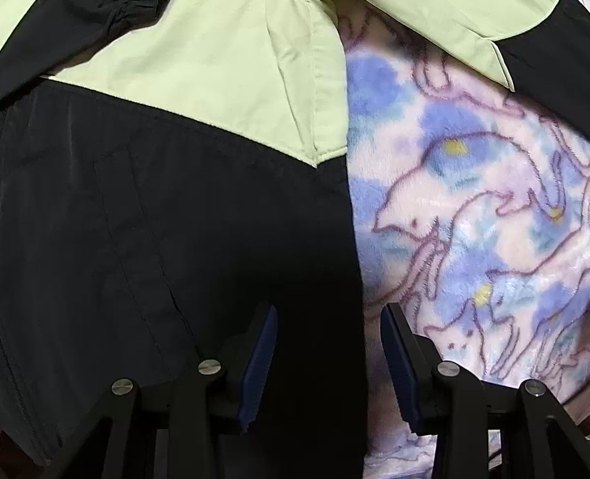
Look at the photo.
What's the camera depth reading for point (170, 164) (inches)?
The depth is 9.6 inches.
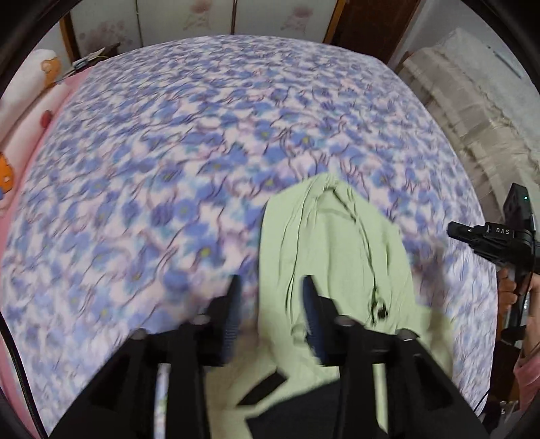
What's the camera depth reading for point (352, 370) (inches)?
The depth is 2.0 inches.
